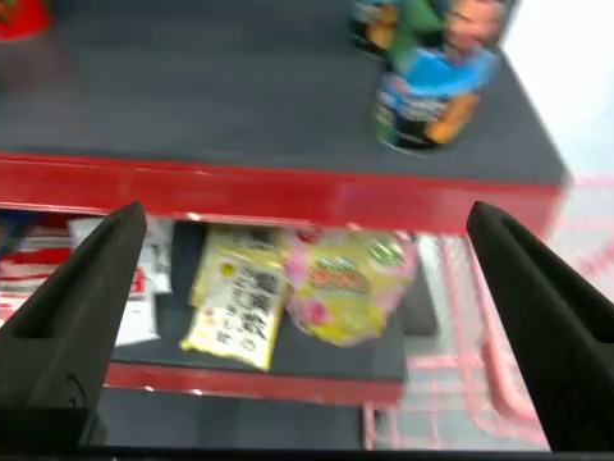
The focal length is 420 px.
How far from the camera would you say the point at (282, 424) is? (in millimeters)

roughly 960 millimeters

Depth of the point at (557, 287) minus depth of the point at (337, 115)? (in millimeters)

roughly -219 millimeters

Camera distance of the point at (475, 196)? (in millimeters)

roughly 292 millimeters

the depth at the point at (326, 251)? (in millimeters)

roughly 554 millimeters

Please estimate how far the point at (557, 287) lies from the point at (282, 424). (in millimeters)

roughly 972 millimeters

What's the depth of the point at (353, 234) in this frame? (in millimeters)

roughly 545 millimeters

